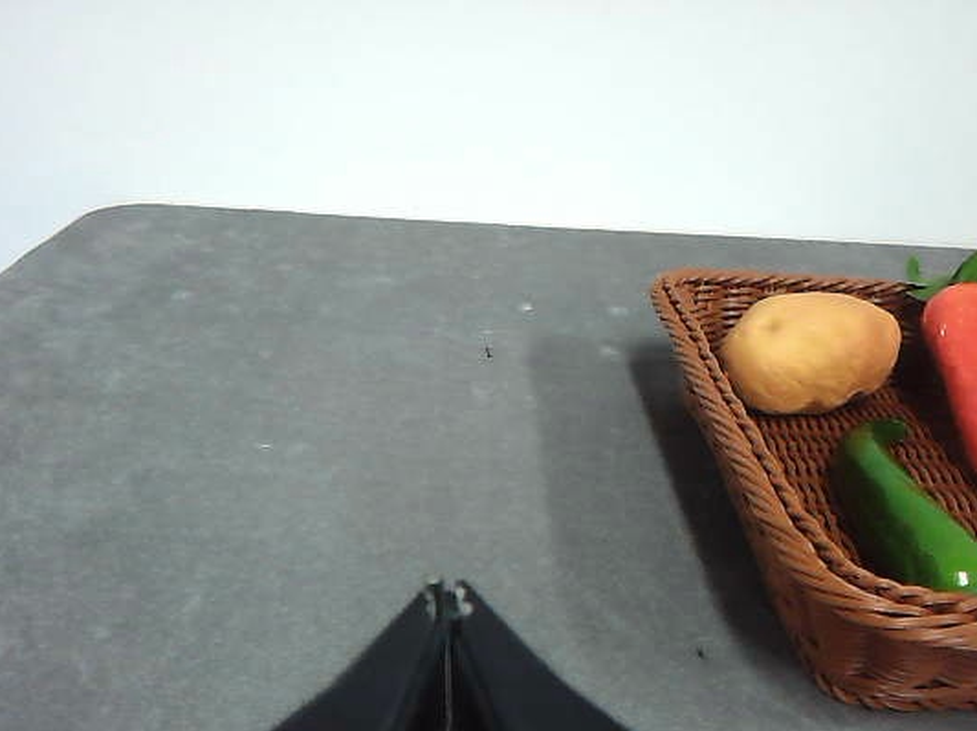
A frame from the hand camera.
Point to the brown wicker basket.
[877, 634]
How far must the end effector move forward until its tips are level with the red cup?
I can't answer that: there isn't a red cup in the photo.
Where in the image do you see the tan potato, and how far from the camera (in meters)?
[809, 349], 0.406 metres
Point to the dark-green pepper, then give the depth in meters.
[906, 517], 0.314 metres
